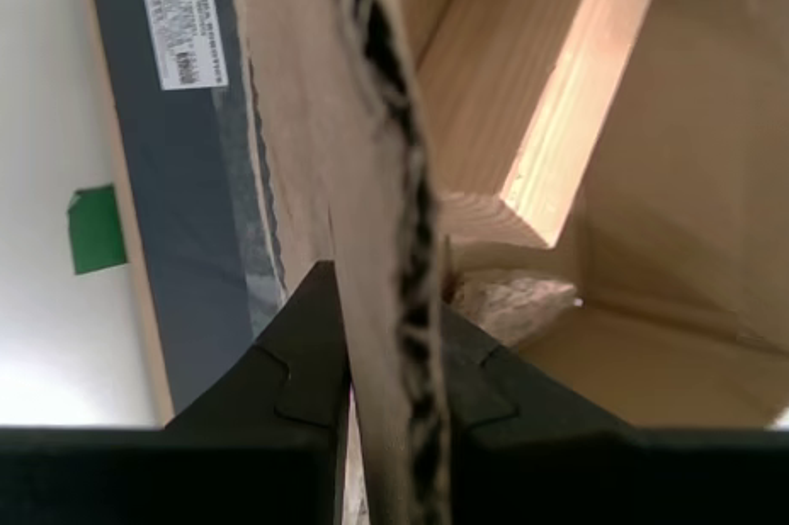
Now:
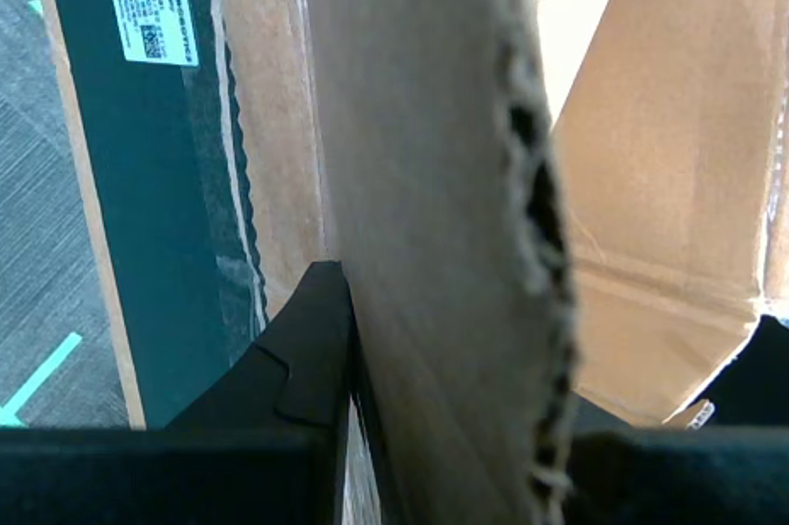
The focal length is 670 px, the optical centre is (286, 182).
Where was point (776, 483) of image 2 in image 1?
on the gripper
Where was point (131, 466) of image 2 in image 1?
on the gripper
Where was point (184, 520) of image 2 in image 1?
on the gripper
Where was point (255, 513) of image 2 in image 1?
on the gripper
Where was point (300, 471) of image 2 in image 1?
on the gripper
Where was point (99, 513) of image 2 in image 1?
on the gripper
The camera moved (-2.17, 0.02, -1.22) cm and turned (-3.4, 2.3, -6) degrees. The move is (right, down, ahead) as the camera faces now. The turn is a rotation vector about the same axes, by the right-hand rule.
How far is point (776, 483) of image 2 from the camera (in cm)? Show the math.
Same point in image 1: it moves with the camera, so can't triangulate
Depth ~ 3.4 cm
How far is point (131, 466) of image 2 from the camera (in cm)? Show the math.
Same point in image 1: it moves with the camera, so can't triangulate
Depth ~ 3.4 cm
